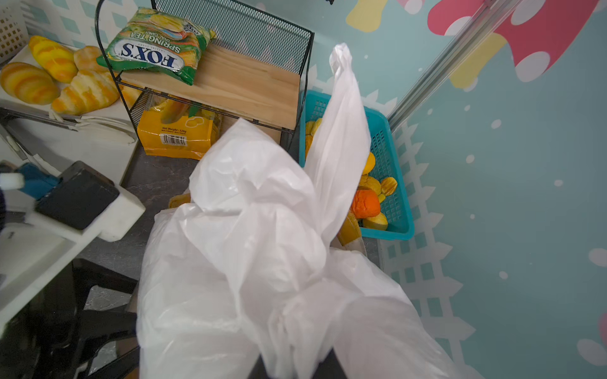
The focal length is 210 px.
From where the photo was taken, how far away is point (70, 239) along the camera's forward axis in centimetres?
13.2

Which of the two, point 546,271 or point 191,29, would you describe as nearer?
point 546,271

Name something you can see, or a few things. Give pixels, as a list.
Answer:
- loose loop handle (341,63)

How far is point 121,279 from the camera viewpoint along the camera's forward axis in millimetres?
195

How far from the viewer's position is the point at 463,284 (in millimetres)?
361

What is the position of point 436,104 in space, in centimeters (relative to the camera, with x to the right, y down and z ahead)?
(33.0, -17.4, 50.8)

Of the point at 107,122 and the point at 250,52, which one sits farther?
the point at 250,52

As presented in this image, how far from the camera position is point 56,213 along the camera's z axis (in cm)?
12.4

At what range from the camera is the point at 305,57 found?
44.4 centimetres

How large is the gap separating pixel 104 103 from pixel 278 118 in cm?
39.0

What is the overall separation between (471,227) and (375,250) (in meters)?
0.207

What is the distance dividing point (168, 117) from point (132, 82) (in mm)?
90

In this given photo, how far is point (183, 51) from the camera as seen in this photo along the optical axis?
0.348 m

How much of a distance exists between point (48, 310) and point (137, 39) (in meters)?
0.355

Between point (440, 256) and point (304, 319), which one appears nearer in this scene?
point (304, 319)

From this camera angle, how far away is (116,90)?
47.0cm

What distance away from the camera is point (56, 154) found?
0.394 m

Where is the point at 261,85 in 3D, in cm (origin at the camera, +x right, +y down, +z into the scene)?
(-7.2, -17.7, 41.6)
